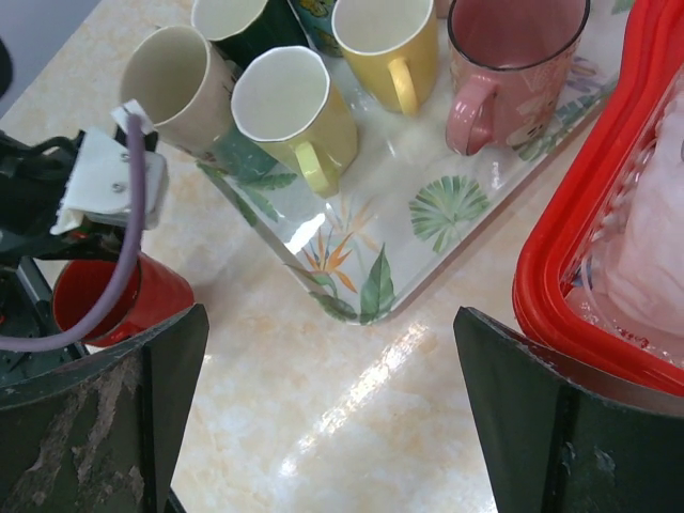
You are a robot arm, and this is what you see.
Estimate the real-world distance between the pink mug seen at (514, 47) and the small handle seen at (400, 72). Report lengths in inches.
A straight line from the pink mug seen at (514, 47) to the small handle seen at (400, 72) would be 3.5 in long.

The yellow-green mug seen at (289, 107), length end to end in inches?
The real-world length of the yellow-green mug seen at (289, 107) comes to approximately 4.8 in.

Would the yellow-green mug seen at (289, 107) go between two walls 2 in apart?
no

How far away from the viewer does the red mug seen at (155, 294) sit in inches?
The distance from the camera to the red mug seen at (155, 294) comes out to 13.7 in.

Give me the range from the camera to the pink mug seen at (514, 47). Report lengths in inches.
The pink mug seen at (514, 47) appears at a camera distance of 12.3 in.

